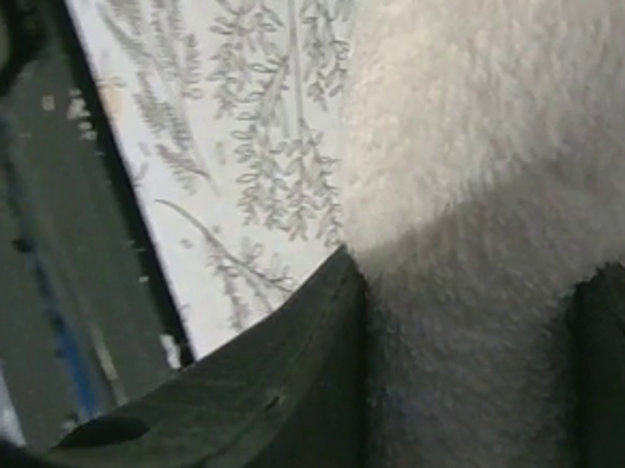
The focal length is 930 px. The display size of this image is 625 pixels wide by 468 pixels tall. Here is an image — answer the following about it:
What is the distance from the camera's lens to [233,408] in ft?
0.272

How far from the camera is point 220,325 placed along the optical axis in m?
0.264

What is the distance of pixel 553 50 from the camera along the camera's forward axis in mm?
101

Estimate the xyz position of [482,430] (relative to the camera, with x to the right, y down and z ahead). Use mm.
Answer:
(22, 26, 123)

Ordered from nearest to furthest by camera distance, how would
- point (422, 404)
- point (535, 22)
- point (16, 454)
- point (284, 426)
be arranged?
point (16, 454) → point (284, 426) → point (535, 22) → point (422, 404)

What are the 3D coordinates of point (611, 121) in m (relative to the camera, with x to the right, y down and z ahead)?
(0.034, -0.013, 0.103)

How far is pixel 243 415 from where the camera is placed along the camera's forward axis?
82mm

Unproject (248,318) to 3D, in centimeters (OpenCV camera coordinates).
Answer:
(-1.6, 2.2, 25.4)

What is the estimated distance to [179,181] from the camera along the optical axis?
0.868ft

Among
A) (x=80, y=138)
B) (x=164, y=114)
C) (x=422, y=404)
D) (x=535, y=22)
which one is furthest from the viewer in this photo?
(x=80, y=138)

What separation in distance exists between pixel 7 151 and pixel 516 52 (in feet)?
0.858

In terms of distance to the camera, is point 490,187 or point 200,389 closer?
point 200,389

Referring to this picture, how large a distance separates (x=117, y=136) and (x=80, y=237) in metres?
0.040

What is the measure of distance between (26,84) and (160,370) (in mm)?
102

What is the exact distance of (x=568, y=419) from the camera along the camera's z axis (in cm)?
12.4

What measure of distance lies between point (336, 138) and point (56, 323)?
157 millimetres

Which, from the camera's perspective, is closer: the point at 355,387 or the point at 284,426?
the point at 284,426

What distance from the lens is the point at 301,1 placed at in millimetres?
210

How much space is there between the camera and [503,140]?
4.22 inches

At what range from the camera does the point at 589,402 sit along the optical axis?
0.122m

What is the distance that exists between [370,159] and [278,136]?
111 mm

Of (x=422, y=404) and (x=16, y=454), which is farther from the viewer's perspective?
(x=422, y=404)
